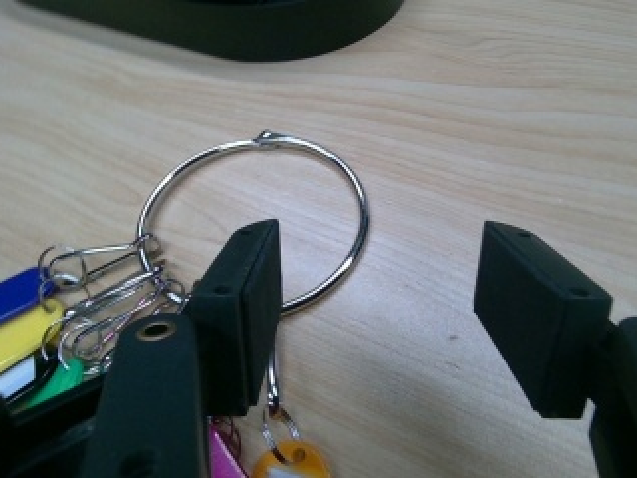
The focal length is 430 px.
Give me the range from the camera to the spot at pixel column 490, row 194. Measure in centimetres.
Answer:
16.6 cm
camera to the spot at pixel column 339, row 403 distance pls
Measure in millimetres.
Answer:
130 mm
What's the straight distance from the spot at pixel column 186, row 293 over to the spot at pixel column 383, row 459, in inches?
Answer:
3.4 in
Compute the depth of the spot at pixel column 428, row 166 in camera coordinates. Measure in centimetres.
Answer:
17.7 cm
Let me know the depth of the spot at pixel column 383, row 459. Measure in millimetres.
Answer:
120 mm
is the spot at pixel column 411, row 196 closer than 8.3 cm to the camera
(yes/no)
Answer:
No
